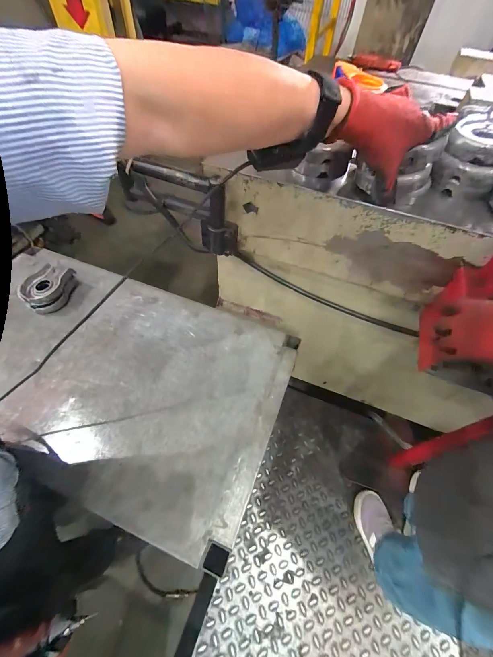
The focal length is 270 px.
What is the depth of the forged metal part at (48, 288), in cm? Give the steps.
Opposite edges: (29, 308), (70, 268)
Real span ≈ 15.5 cm
Span in the image = √((70 - 29)² + (308 - 268)²) = 57 px
Depth = focal length · real span / span in the image = 270 · 15.5 / 57 = 73.4 cm
